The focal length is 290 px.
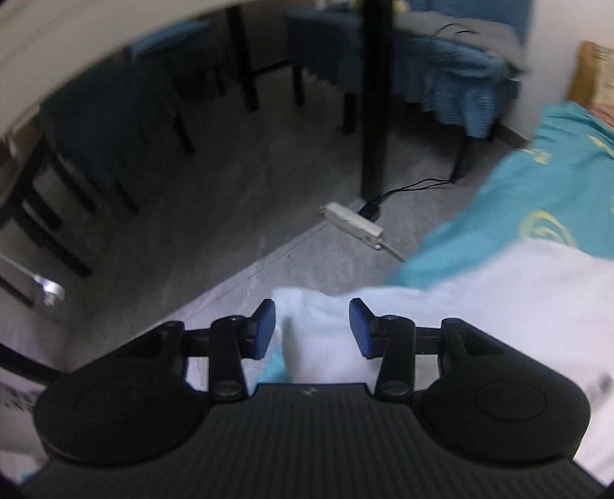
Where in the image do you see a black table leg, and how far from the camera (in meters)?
[374, 96], 0.557 meters

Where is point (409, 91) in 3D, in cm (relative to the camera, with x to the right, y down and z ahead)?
(28.4, -43.1, 72.1)

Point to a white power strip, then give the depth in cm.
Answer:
(353,225), 71.5 cm

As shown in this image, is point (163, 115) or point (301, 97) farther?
point (301, 97)

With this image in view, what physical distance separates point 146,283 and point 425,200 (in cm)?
84.1

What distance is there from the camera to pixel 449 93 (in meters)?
0.62

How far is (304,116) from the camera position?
106.7 centimetres

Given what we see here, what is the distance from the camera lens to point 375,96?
556mm

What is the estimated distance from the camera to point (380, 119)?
61.0 cm

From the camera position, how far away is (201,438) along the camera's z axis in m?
0.04

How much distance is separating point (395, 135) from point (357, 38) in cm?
37.6

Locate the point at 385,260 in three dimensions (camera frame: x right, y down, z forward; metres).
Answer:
(0.181, 0.052, 0.687)

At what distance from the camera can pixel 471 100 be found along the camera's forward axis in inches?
23.51

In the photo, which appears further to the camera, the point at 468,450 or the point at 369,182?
the point at 369,182

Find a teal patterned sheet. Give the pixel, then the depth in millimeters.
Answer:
(538, 180), 263 millimeters

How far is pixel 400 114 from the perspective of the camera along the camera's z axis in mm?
1010

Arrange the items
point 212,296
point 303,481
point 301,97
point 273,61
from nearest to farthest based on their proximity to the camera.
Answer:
1. point 303,481
2. point 212,296
3. point 301,97
4. point 273,61

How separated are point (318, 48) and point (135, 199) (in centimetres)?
84.3

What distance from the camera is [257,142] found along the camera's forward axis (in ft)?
3.31

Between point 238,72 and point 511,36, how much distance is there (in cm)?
105.6
